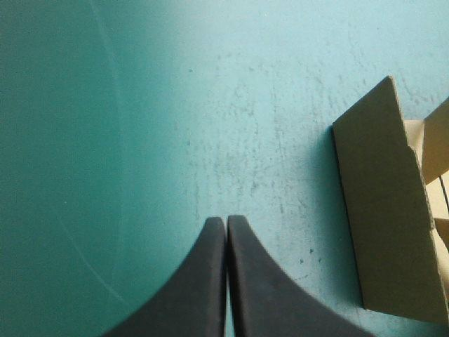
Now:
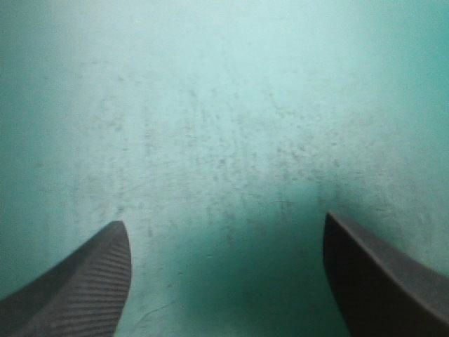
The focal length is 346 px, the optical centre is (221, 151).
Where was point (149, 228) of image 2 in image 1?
[280, 205]
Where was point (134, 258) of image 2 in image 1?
[267, 231]
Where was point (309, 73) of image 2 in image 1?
[446, 55]
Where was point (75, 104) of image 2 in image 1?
[215, 92]
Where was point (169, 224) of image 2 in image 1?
[298, 203]
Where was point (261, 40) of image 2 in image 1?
[390, 24]
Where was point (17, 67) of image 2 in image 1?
[170, 62]
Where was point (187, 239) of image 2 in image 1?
[316, 219]
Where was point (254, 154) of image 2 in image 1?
hidden
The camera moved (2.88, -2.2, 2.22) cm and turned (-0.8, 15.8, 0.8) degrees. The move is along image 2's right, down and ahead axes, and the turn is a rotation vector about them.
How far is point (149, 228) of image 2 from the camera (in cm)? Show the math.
Match in image 1: (280, 205)
Lens distortion: small
Corrected for the turn = (280, 205) rotated by (0.8, -15.8, -0.8) degrees = (185, 199)
Parallax in x = 185 - 149 = 36 px
Pixels from centre = 185 - 221 = -36 px
Depth = (focal length × move right - pixels from centre × move ahead) / parallax = (346 × 2.88 - (-36) × 2.22) / 36 = (996.48 - (-79.92)) / 36 = 1076.4 / 36 = 29.9 cm
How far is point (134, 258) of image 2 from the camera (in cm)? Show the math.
Match in image 1: (267, 231)
Lens distortion: small
Corrected for the turn = (267, 231) rotated by (0.8, -15.8, -0.8) degrees = (172, 226)
Parallax in x = 172 - 134 = 38 px
Pixels from centre = 172 - 221 = -49 px
Depth = (focal length × move right - pixels from centre × move ahead) / parallax = (346 × 2.88 - (-49) × 2.22) / 38 = (996.48 - (-108.78)) / 38 = 1105.26 / 38 = 29.1 cm
